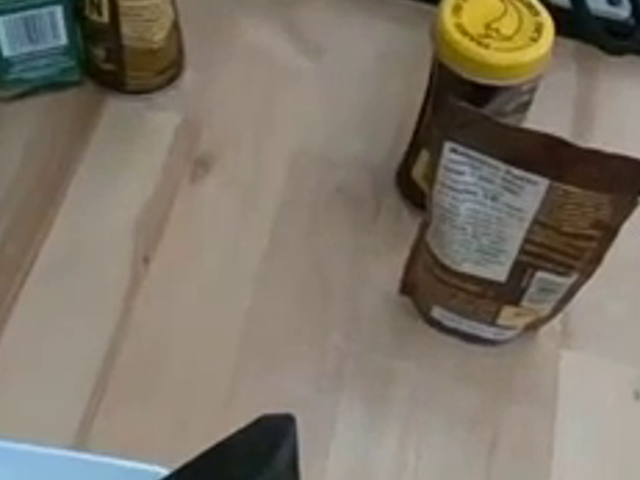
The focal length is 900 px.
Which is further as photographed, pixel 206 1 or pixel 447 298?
pixel 206 1

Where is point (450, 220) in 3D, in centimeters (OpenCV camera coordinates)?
(5.1, -0.7, 34.7)

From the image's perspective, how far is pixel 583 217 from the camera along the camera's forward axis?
32.5cm

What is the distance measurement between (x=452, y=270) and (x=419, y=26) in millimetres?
199

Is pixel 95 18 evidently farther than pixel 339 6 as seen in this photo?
No

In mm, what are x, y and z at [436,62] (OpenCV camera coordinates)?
(48, -72, 367)

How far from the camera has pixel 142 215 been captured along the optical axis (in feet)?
1.379

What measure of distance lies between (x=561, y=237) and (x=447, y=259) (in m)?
0.049

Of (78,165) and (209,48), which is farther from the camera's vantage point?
(209,48)

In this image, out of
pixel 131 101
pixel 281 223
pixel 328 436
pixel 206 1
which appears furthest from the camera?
pixel 206 1

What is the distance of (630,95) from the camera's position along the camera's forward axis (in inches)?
19.67

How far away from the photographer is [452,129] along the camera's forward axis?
31.6 centimetres

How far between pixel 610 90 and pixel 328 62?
0.527 feet

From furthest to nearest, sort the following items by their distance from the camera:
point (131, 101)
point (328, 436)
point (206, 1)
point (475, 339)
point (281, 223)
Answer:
point (206, 1) > point (131, 101) > point (281, 223) > point (475, 339) > point (328, 436)

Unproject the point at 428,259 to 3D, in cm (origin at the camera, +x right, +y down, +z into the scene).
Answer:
(4.6, 0.8, 37.1)

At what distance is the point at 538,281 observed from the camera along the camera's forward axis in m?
0.357

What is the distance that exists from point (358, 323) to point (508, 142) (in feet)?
0.404

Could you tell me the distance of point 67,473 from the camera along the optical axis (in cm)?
27.8

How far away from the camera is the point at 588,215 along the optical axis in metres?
0.323

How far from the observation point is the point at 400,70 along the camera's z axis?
1.610 feet

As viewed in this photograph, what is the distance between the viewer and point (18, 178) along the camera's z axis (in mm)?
426

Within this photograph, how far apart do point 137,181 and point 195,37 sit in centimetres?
9.9

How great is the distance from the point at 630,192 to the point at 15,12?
27.0cm
